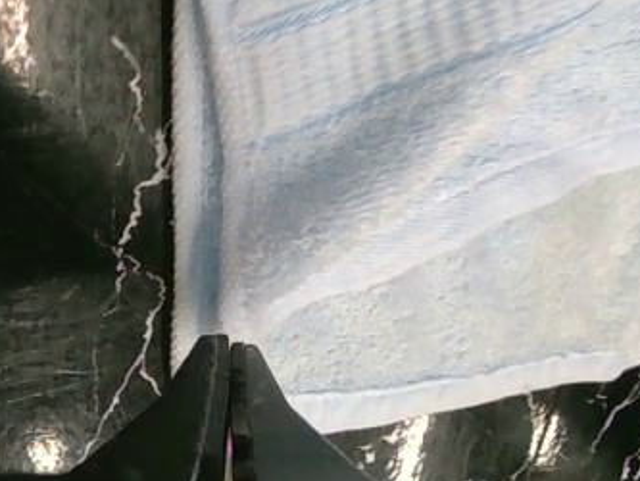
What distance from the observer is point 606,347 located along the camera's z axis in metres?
0.27

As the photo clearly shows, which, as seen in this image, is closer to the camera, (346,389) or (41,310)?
(41,310)

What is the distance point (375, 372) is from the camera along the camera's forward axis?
21.3 cm

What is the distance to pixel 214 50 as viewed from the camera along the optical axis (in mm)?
145

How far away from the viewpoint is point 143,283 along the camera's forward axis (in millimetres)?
162

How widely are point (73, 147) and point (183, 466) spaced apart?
0.265ft

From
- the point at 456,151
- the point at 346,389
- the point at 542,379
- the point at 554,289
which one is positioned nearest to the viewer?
the point at 456,151

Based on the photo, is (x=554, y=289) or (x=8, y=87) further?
(x=554, y=289)

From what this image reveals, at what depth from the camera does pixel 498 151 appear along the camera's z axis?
19.3 cm

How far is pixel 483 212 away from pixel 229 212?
0.242ft

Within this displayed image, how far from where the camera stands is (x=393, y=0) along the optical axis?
163 millimetres

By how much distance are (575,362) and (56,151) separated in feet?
0.65

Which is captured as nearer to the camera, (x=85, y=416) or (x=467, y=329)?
(x=85, y=416)

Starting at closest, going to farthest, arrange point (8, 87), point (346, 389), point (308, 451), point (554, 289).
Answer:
point (308, 451), point (8, 87), point (346, 389), point (554, 289)

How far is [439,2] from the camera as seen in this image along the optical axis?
6.60 inches

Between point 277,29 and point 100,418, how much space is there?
97mm

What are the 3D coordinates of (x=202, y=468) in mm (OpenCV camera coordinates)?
(-13, 25, 81)

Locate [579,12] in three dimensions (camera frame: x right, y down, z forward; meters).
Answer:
(0.062, -0.054, 0.188)

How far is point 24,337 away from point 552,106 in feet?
0.46

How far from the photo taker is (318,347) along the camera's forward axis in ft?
0.64

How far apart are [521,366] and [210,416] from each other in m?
0.17

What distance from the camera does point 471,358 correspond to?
0.23 m

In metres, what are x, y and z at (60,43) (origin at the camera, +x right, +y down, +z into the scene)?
(-0.047, -0.035, 0.132)
